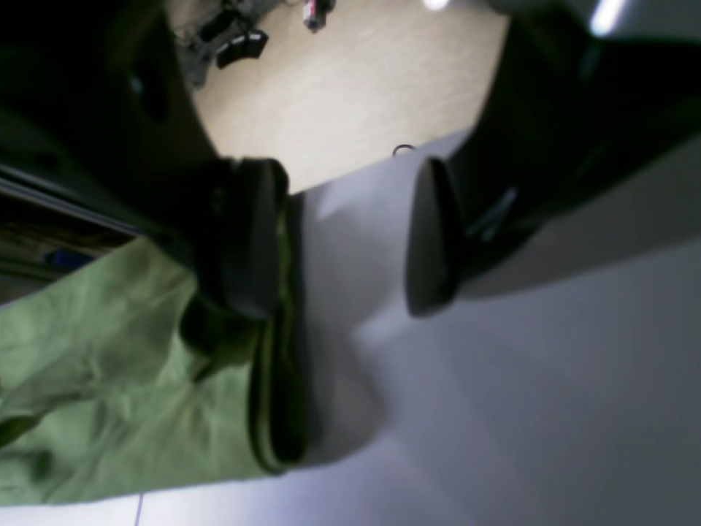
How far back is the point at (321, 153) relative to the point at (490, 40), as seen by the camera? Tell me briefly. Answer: Roughly 24.1 cm farther from the camera.
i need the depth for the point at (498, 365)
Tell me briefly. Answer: It's 10.8 cm away.
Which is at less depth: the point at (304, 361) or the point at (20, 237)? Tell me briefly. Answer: The point at (304, 361) is in front.
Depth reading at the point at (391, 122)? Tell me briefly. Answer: That's 106.5 cm.
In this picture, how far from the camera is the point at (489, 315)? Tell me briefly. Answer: 11.3 cm, roughly.
